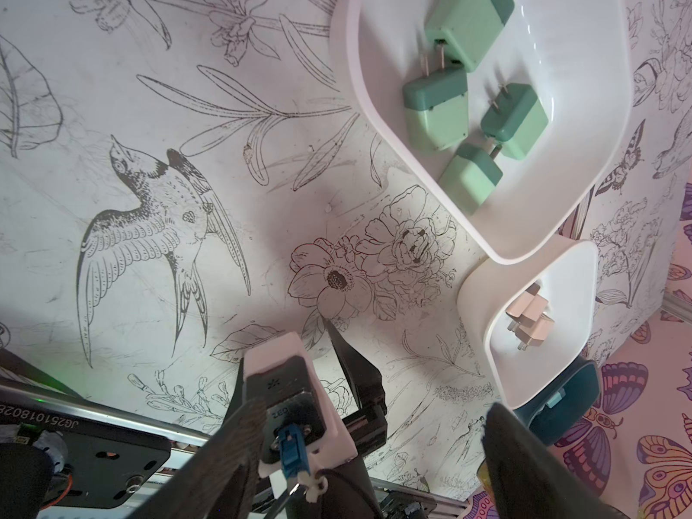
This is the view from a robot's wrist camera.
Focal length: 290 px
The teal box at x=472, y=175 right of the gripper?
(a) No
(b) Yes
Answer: b
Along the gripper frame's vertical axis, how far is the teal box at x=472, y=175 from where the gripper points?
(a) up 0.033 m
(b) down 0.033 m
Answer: a
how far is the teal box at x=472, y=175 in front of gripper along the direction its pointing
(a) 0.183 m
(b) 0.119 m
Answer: a
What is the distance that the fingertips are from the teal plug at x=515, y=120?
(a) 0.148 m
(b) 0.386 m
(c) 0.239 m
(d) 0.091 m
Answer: c
